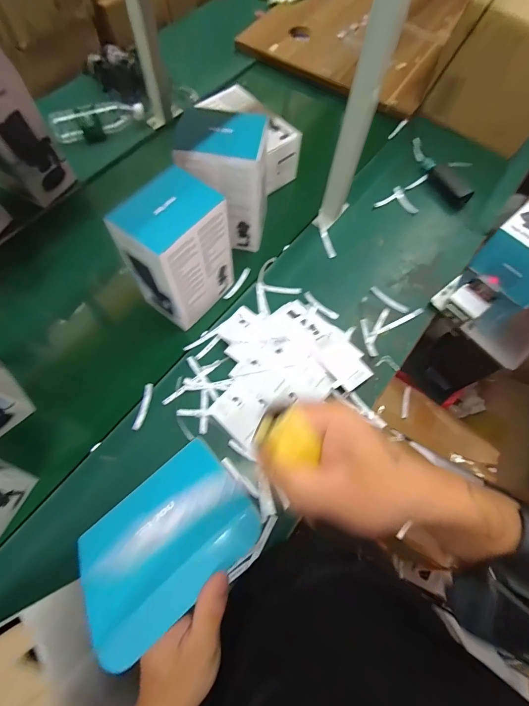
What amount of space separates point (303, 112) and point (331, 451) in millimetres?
2540

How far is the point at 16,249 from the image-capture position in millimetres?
780

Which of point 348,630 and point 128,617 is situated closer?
point 128,617

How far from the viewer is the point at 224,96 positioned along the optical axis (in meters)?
0.78

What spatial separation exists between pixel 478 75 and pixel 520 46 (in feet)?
0.28

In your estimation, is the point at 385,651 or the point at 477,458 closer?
the point at 385,651

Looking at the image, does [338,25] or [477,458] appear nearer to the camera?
[477,458]

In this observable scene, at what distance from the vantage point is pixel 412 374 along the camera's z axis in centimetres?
92.8

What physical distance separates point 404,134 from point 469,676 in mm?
1109

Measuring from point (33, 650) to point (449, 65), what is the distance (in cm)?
133.0

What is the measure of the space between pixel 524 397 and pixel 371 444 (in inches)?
60.83

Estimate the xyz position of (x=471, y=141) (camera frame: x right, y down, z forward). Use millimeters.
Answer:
(580, -594, 931)

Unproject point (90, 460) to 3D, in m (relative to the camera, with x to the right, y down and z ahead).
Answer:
(-0.302, 0.187, 0.576)

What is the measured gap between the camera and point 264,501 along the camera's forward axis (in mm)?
551

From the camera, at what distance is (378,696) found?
27.3cm

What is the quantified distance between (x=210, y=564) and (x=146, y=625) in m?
0.06

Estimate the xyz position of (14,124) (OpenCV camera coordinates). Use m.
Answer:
(-0.490, -0.448, 0.652)

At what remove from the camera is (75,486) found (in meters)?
0.57

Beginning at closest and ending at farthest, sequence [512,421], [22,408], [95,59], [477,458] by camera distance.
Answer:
1. [22,408]
2. [477,458]
3. [95,59]
4. [512,421]

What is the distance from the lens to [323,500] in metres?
0.19

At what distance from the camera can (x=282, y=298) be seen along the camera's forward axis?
28.17 inches

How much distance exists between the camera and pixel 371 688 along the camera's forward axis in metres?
0.28

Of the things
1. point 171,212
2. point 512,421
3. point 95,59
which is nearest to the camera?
point 171,212
